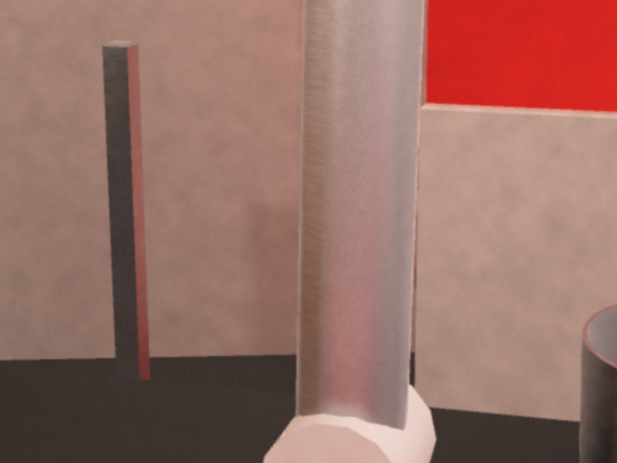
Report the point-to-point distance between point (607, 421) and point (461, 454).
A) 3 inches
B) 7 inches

B)

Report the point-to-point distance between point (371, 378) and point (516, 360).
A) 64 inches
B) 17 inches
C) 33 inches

A)

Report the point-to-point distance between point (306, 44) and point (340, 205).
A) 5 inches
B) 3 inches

B)

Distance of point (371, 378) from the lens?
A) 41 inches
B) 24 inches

B)

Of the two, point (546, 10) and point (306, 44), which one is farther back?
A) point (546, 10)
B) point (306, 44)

A)

